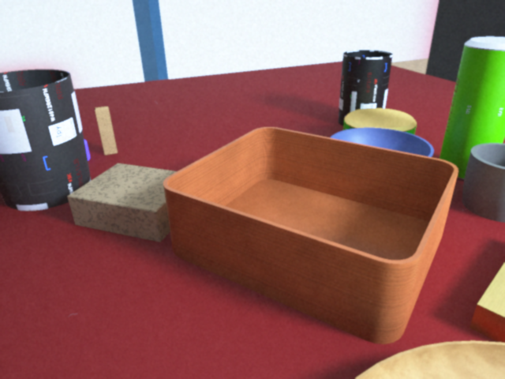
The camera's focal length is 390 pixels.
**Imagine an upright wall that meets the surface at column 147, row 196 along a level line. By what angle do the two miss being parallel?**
Approx. 90 degrees

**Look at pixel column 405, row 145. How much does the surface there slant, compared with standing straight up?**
Approx. 29 degrees

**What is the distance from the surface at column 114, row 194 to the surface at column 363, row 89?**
Approx. 35.0cm

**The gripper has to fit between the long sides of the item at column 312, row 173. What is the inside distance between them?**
Approx. 14.4cm

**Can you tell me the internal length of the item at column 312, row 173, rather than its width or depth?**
Approx. 17.6cm

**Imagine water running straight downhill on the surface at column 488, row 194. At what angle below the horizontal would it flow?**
Approx. 87 degrees

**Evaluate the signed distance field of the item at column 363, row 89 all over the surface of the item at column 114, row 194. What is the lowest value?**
Approx. 27.2cm

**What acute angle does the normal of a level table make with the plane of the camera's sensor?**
Approx. 28 degrees

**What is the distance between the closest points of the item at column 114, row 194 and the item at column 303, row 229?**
Approx. 1.2cm

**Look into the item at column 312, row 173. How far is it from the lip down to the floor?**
Approx. 5.6cm

